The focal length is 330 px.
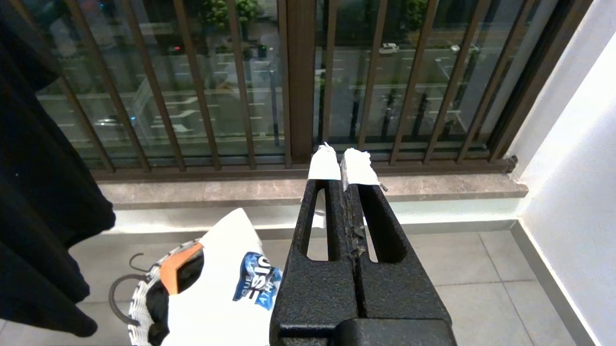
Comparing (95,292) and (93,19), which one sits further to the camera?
(95,292)

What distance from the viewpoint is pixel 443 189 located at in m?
1.163

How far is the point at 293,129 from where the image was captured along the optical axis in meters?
1.086

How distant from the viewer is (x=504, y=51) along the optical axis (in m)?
0.931

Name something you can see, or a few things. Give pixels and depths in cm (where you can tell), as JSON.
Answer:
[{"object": "tiled floor", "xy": [469, 273], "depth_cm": 122.0}, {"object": "window grille", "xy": [290, 79]}, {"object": "orange-brown hanger shoulder", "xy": [178, 263]}]

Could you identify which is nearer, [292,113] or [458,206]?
[292,113]

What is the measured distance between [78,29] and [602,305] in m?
1.642

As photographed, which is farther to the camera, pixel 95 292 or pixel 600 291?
pixel 95 292

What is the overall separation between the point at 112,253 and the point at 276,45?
101.7 centimetres

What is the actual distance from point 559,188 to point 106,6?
4.685 feet

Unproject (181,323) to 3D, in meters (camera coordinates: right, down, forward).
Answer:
(-0.311, 0.372, 0.822)

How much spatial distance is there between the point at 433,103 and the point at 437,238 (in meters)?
0.560

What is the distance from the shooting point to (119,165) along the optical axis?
1.179 metres

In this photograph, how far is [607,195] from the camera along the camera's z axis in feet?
3.023

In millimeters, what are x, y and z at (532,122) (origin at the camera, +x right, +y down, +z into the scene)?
(728, -163, 1062)

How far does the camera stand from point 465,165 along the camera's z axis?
3.860 ft

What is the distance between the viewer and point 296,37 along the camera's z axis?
2.821 ft

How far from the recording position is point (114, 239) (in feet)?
4.259
